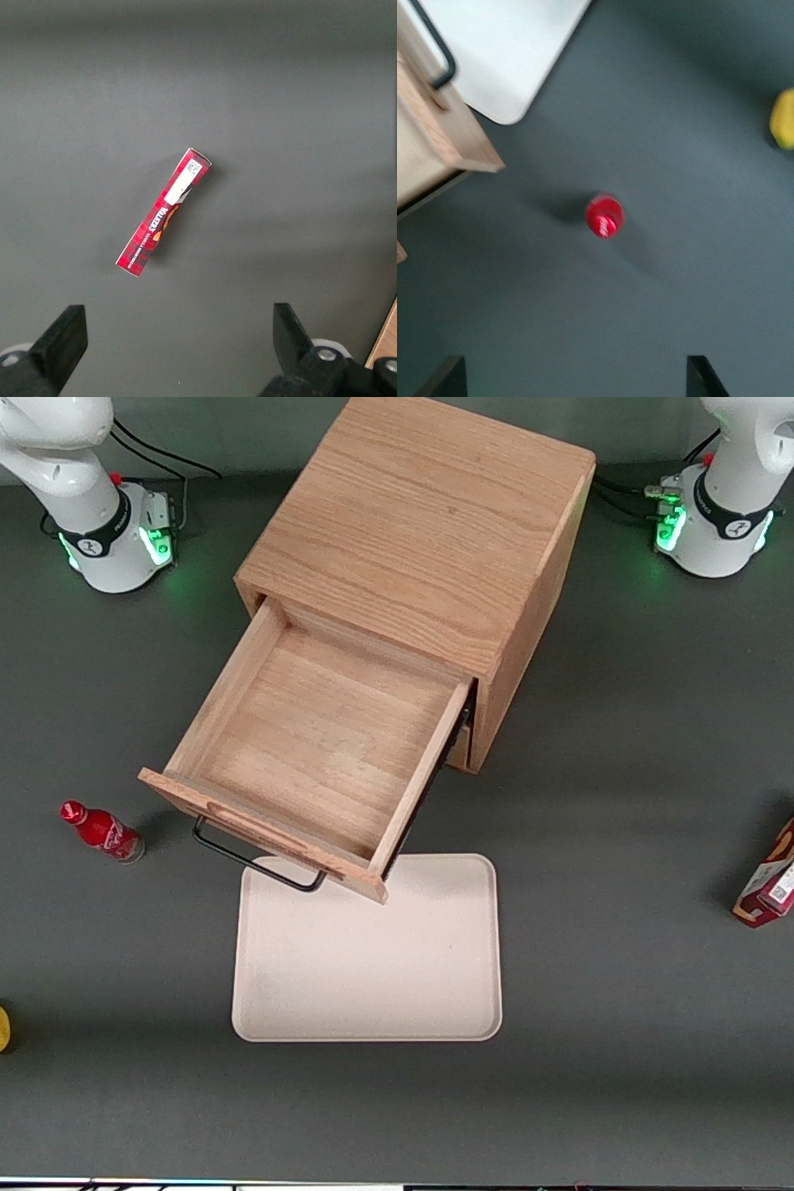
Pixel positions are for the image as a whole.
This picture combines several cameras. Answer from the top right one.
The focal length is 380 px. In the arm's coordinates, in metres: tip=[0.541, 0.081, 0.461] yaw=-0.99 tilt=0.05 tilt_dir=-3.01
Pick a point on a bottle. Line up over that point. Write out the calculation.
Bottle: pixel (604, 216)
Spot straight below the gripper: (595, 234)
Error right in the image ≈ 0.011 m
Error up in the image ≈ 0.020 m
Image right, in the arm's axes = (cos(yaw), sin(yaw)) = (cos(-0.99), sin(-0.99)) = (0.549, -0.836)
Image up, in the arm's axes = (-sin(yaw), cos(yaw)) = (0.836, 0.549)
Move = error right × image right + error up × image up = 0.011 × (0.549, -0.836) + 0.020 × (0.836, 0.549) = (0.023, 0.002) m
Target = tip + move = (0.541, 0.081) + (0.023, 0.002) = (0.564, 0.083) m
Length of the move = √(0.023² + 0.002²) = 0.023 m
Lined up already (within 0.02 m)? 0.023 ≥ 0.02, so no
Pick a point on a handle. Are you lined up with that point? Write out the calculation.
Handle: pixel (450, 62)
Spot straight below the gripper: (595, 234)
Error right in the image ≈ -0.126 m
Error up in the image ≈ 0.177 m
Image right, in the arm's axes = (cos(yaw), sin(yaw)) = (cos(-0.99), sin(-0.99)) = (0.549, -0.836)
Image up, in the arm's axes = (-sin(yaw), cos(yaw)) = (0.836, 0.549)
Move = error right × image right + error up × image up = -0.126 × (0.549, -0.836) + 0.177 × (0.836, 0.549) = (0.079, 0.203) m
Target = tip + move = (0.541, 0.081) + (0.079, 0.203) = (0.620, 0.284) m
Length of the move = √(0.079² + 0.203²) = 0.218 m
Lined up (within 0.02 m)? 0.218 ≥ 0.02, so no
